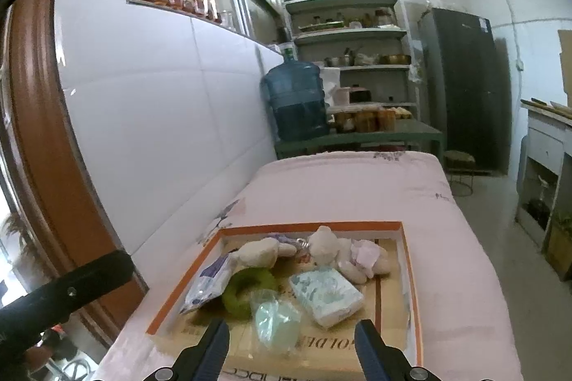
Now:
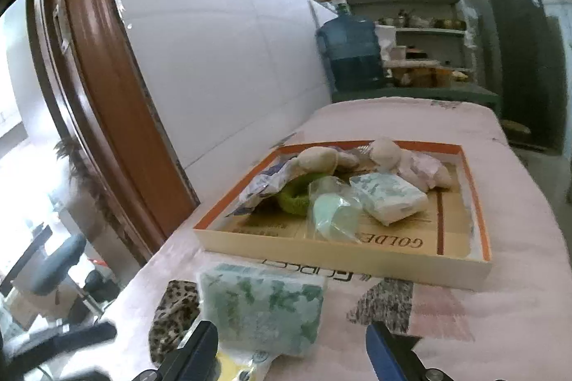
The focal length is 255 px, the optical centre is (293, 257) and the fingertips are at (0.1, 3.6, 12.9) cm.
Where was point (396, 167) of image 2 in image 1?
[335, 260]
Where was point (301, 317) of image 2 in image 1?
out of view
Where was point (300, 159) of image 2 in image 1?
[241, 256]
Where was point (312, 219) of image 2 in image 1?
[256, 330]
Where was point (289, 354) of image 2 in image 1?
out of view
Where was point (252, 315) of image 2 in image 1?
out of view
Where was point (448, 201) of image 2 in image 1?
[386, 290]
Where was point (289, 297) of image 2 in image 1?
out of view
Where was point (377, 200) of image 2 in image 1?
[316, 309]
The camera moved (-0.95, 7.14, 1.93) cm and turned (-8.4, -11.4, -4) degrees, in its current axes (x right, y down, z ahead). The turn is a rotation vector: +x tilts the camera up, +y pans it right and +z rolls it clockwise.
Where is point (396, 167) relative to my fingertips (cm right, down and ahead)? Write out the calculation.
Same point in image 1: (335, 260)
Lens distortion: too large to triangulate
Estimated depth ≈ 26.4 cm
Right of the camera ≈ 11.9 cm
Down from the camera ≈ -10.5 cm
Offset = (right, down, depth) - fingertips = (11.9, -10.5, 26.4) - (0.1, 3.6, 12.9) = (11.8, -14.1, 13.5) cm
Between the fingers? no
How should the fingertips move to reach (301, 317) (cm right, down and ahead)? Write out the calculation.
Same point in image 1: out of view, so can't triangulate
Estimated depth ≈ 14.1 cm
Right of the camera = (x - centre x) * depth / focal length = (301 - 293) * 14.1 / 255 = 0.4 cm
Down from the camera = (y - centre y) * depth / focal length = (317 - 257) * 14.1 / 255 = 3.3 cm
Offset = (right, down, depth) - fingertips = (0.4, 3.3, 14.1) - (0.1, 3.6, 12.9) = (0.3, -0.3, 1.2) cm
Between the fingers? maybe
